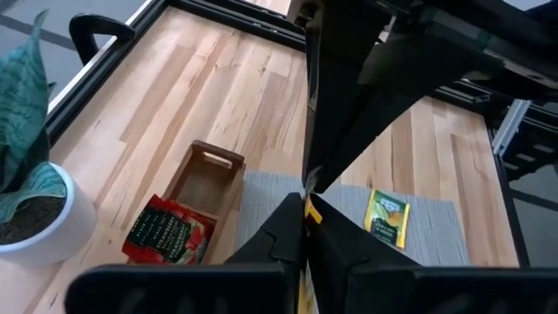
Prompt: Tell me the distance from the viewpoint to the spot at (133, 251). I need it in centimeters. No need to be exact.
Response: 28

Prompt: Is it the case that the brown wooden tray near (202, 178) lies farther from the camera than the white pot near (39, 219)? Reply YES or NO.
Response: YES

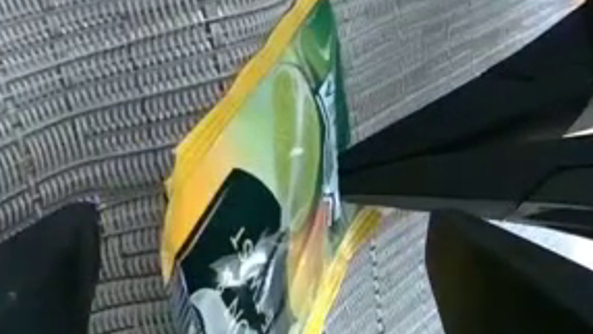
Prompt: Tell me the distance from the viewpoint to the spot at (525, 295). I need it in centimeters. No need to be exact.
Response: 8

Prompt: Is it the case that the spot at (450, 291) lies farther from the camera than the tilted sachet near (258, 243)? Reply YES or NO.
Response: NO

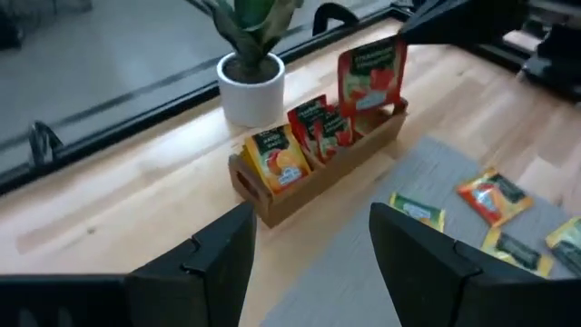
Prompt: Tell me the distance from the viewpoint to the spot at (93, 113). I need it in centimeters. No need to be exact.
Response: 172

Prompt: Is it the case that the spot at (135, 53) lies farther from the camera than the red tea sachet near (371, 74)? Reply YES or NO.
Response: YES

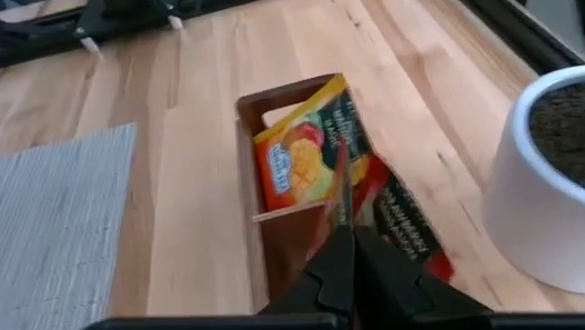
Prompt: Tell me the distance from the viewpoint to the spot at (215, 243). I need it in centimeters. No need to be exact.
Response: 24

Prompt: Is it the case that the orange-yellow sachet near (302, 153) lies farther from the camera than the white pot near (566, 188)? Reply YES or NO.
Response: YES

